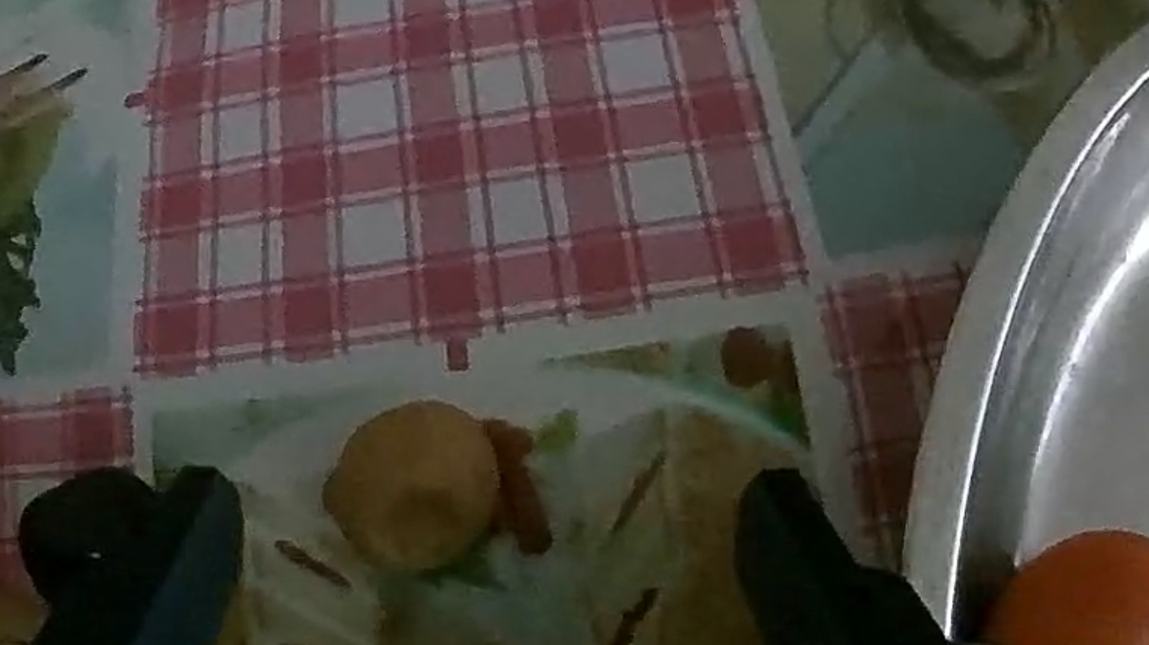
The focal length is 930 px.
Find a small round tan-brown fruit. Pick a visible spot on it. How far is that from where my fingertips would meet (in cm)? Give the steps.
Where the fingertips would meet: at (488, 499), depth ≈ 12.9 cm
Small round tan-brown fruit: at (413, 491), depth ≈ 13.1 cm
Forward = object depth − fingertip depth = 13.1 − 12.9 = 0.2 cm
Right of the fingertips ≈ -1.1 cm
Down from the fingertips ≈ -0.1 cm
Distance = √(forward² + right² + down²) = √(0.2² + (-1.1)² + (-0.1)²) = 1.1 cm
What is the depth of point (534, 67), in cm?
17.9
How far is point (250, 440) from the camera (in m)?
0.160
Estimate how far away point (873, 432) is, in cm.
14.4
